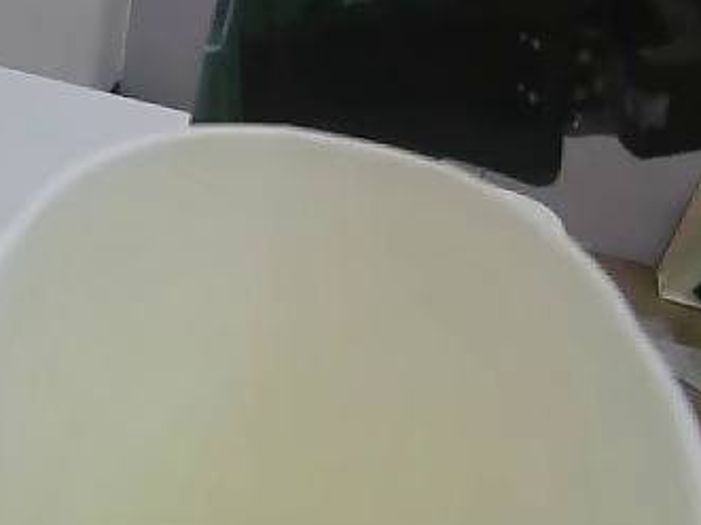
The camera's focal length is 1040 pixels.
Who's farther from the camera here, the point at (642, 223) or the point at (49, 13)? -> the point at (642, 223)
Could you check if the point at (691, 221) is closer to the camera than 5 meters? -> yes
Measure how far the point at (691, 341) and the point at (642, 223) are from each other. Answer in meters. -> roughly 0.28 meters
What distance is there between the point at (691, 221) and the point at (562, 202) in meters? -> roughly 0.24 meters
